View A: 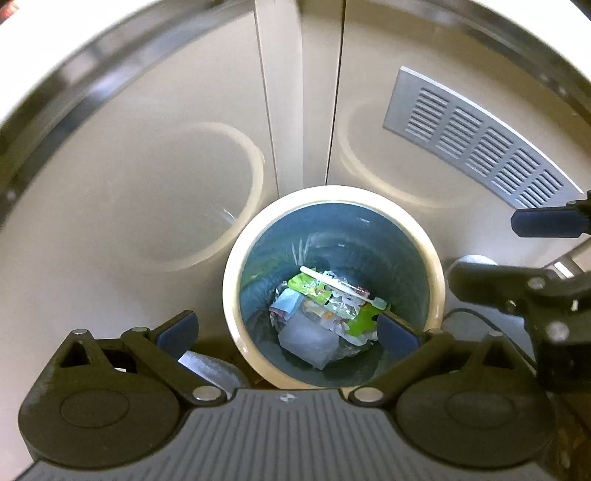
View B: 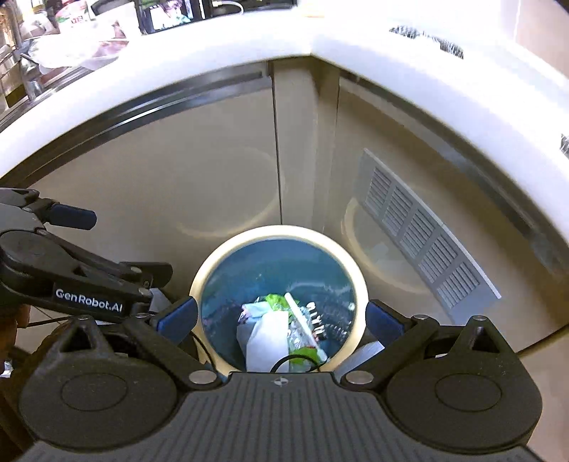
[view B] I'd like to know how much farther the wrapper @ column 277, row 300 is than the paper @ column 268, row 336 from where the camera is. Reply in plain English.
The distance from the camera to the wrapper @ column 277, row 300 exceeds that to the paper @ column 268, row 336 by 92 mm.

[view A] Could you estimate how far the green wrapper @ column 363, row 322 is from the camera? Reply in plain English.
The distance between the camera and the green wrapper @ column 363, row 322 comes out to 498 mm.

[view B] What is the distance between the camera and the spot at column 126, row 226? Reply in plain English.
Looking through the camera, the spot at column 126, row 226 is about 354 mm away.

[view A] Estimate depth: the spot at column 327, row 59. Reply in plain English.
In camera coordinates, the spot at column 327, row 59 has a depth of 246 mm.

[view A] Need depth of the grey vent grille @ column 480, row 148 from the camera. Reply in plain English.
The range from the camera to the grey vent grille @ column 480, row 148 is 222 mm.

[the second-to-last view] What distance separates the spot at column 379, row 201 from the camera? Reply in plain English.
Looking through the camera, the spot at column 379, row 201 is about 381 mm away.

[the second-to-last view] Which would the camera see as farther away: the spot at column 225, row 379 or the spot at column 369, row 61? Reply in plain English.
Between the spot at column 369, row 61 and the spot at column 225, row 379, the one that lies farther from the camera is the spot at column 225, row 379.

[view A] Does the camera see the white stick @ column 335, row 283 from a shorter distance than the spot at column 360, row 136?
No

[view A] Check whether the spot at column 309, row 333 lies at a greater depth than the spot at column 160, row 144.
Yes

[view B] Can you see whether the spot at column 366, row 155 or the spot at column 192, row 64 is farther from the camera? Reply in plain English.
Between the spot at column 366, row 155 and the spot at column 192, row 64, the greater distance from the camera belongs to the spot at column 366, row 155.

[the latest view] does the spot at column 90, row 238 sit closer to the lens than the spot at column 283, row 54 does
No

